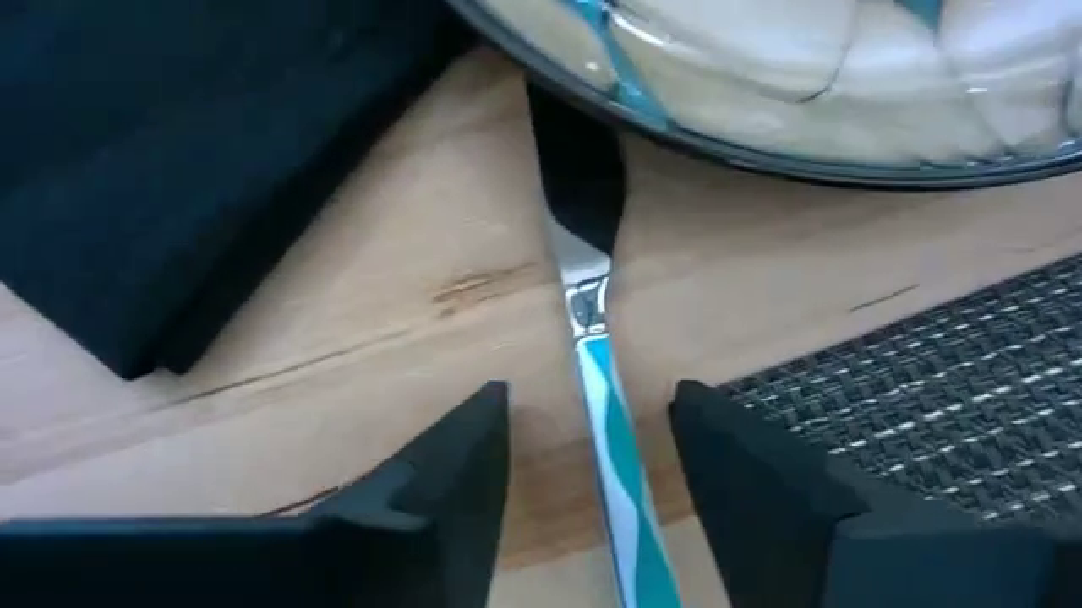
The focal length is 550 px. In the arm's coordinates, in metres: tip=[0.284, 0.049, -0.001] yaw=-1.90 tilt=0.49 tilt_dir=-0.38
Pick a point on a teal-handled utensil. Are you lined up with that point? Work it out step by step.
Teal-handled utensil: pixel (604, 443)
Where the gripper would land: (596, 405)
Error right in the picture ≈ 0.002 m
Error up in the picture ≈ -0.008 m
Picture right, in the arm's axes = (cos(yaw), sin(yaw)) = (cos(-1.90), sin(-1.90)) = (-0.323, -0.946)
Picture up, in the arm's axes = (-sin(yaw), cos(yaw)) = (0.946, -0.323)
Move = error right × picture right + error up × picture up = 0.002 × (-0.323, -0.946) + (-0.008) × (0.946, -0.323) = (-0.008, 0.001) m
New position = tip + move = (0.284, 0.049) + (-0.008, 0.001) = (0.276, 0.050) m
Length of the move = √((-0.008)² + 0.001²) = 0.008 m
Lined up (within 0.02 m)? 0.008 < 0.02, so yes
